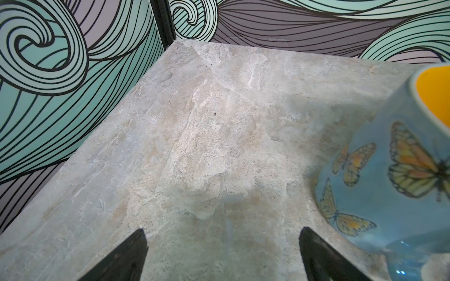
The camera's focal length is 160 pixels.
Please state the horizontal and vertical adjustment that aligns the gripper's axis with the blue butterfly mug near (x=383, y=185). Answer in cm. right: 9.6 centimeters / up: 2.5 centimeters
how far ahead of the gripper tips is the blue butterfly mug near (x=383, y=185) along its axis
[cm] 1.1 centimeters
